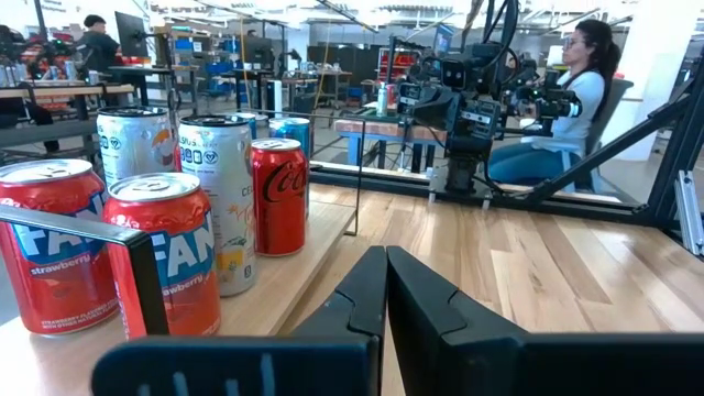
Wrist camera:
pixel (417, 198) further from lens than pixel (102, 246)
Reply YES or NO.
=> YES
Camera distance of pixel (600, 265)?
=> ~51.3 cm
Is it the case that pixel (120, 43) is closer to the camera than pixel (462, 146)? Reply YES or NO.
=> NO
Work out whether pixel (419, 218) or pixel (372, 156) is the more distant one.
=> pixel (372, 156)
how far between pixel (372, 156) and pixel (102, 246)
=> ~238.3 cm
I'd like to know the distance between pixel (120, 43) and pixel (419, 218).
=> ~440.1 cm
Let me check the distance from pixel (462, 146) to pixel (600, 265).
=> ~30.0 cm
